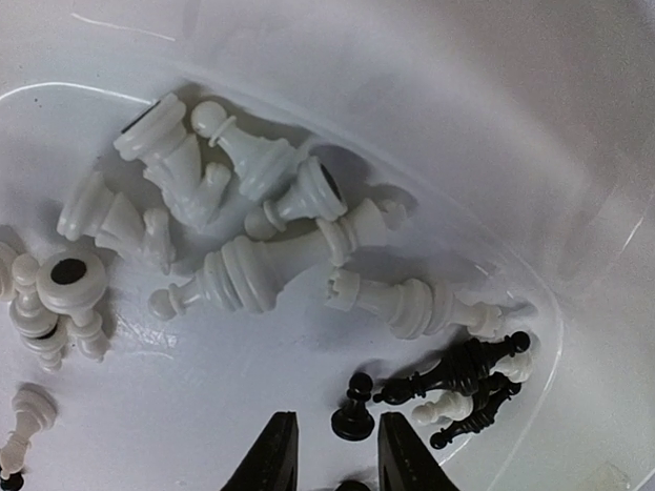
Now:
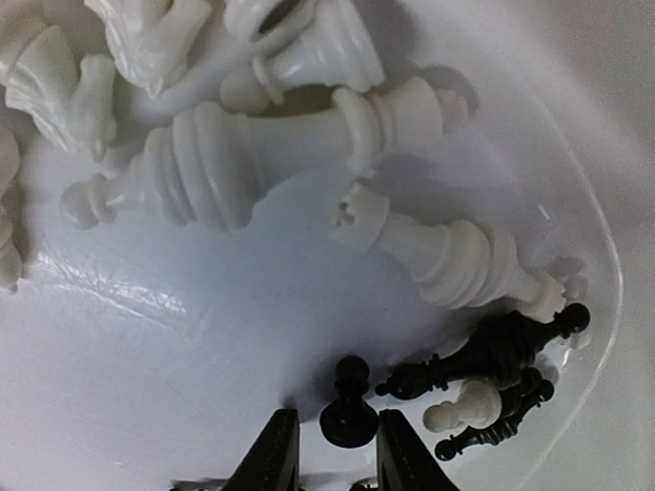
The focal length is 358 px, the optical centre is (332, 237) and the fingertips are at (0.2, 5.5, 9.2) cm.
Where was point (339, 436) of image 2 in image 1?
[348, 432]
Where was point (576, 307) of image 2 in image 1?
[518, 333]
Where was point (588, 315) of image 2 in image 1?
[528, 338]
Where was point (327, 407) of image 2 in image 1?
[337, 411]
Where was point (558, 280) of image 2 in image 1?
[499, 308]
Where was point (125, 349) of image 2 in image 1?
[187, 391]
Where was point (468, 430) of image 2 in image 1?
[454, 423]
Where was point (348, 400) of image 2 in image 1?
[355, 402]
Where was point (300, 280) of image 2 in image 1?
[308, 329]
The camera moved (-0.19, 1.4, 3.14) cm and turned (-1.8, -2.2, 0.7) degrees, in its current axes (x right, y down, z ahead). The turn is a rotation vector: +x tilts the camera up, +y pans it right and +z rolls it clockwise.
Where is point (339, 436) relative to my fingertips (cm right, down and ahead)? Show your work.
Match in image 1: (348, 432)
Lens distortion: too large to triangulate
Depth ≈ 8.2 cm
Right of the camera ≈ 0.2 cm
Down from the camera ≈ 5.1 cm
Offset = (right, down, depth) - fingertips = (0.2, 5.1, 8.2) - (0.2, 5.5, 9.2) = (0.0, -0.4, -1.0) cm
Would the fingertips close on that exact spot? yes
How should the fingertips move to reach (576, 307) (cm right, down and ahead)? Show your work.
Match in image 1: (518, 333)
Lens distortion: too large to triangulate
Depth ≈ 8.4 cm
Right of the camera ≈ 6.9 cm
Down from the camera ≈ 2.0 cm
Offset = (right, down, depth) - fingertips = (6.9, 2.0, 8.4) - (0.2, 5.5, 9.2) = (6.7, -3.5, -0.8) cm
Would the fingertips close on that exact spot? no
